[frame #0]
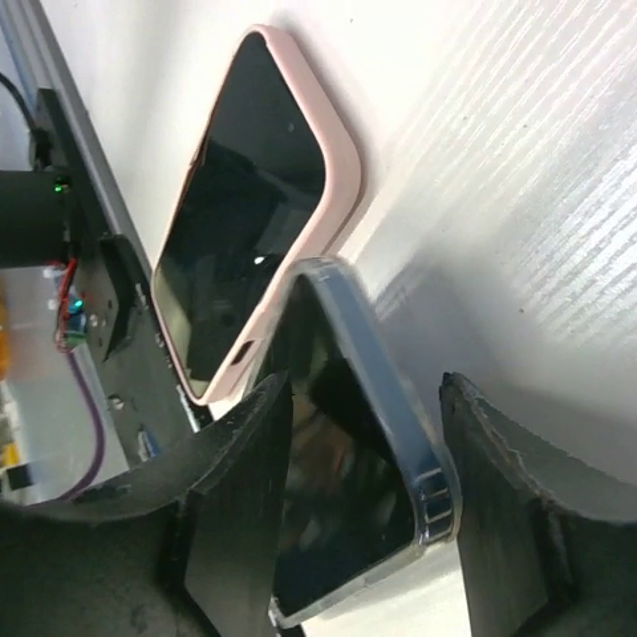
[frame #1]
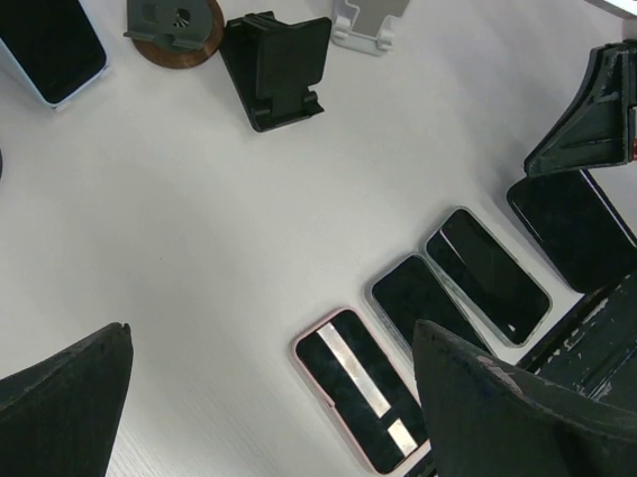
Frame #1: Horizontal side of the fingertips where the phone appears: right
